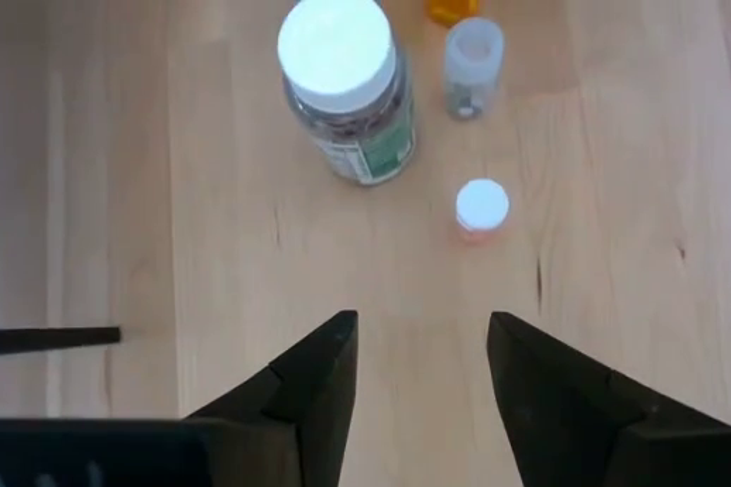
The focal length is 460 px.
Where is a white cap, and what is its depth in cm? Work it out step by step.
Pixel: (336, 40)
Edges: (278, 56), (395, 56)
Apparent size = 395 - 278 = 117 px
True size ≈ 5.0 cm
Depth = focal length × true size / apparent size = 460 × 5.0 / 117 = 19.7 cm
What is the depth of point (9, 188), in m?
0.325
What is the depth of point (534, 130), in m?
0.298
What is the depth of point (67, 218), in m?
0.318
